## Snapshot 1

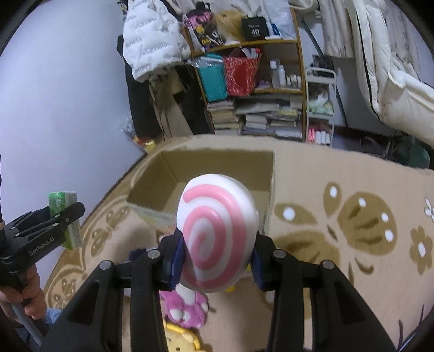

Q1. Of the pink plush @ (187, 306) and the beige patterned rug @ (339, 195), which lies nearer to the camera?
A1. pink plush

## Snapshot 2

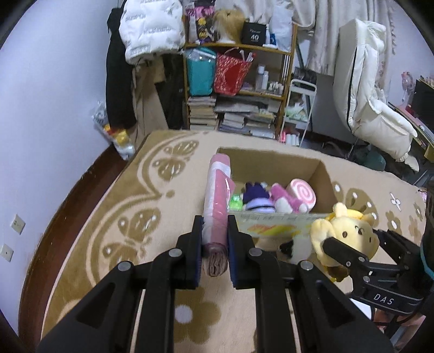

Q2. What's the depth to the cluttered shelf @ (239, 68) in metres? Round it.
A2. 0.83

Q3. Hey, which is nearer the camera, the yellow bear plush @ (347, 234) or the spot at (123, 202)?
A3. yellow bear plush @ (347, 234)

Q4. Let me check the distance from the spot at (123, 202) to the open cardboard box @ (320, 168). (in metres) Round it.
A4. 0.49

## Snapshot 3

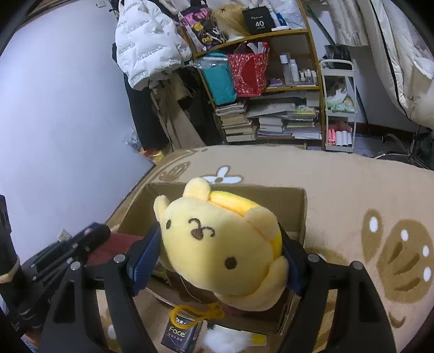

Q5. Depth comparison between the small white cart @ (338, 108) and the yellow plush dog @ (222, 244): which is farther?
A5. small white cart

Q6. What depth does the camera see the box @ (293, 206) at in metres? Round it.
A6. 0.18

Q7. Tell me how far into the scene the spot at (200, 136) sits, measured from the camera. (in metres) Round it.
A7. 1.16

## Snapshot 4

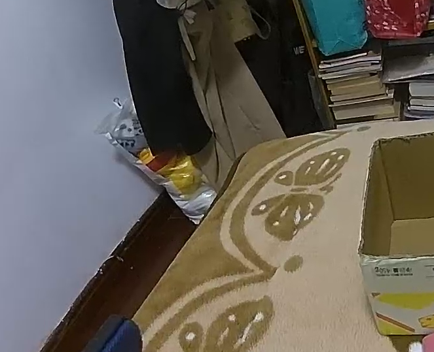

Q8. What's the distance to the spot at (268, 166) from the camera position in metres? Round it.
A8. 0.67

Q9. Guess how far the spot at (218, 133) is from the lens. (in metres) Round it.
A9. 1.27

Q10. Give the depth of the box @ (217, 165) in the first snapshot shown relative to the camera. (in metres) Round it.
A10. 0.33

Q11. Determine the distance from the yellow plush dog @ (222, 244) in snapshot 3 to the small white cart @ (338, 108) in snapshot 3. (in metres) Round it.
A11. 0.95

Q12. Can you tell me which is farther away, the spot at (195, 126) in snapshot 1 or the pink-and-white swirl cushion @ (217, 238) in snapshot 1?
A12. spot at (195, 126) in snapshot 1

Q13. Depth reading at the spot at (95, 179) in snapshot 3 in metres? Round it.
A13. 0.96

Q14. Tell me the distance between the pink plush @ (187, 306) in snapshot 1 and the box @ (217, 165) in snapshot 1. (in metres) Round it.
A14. 0.26

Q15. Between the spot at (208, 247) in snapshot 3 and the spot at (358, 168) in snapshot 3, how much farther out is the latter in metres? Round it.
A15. 0.19

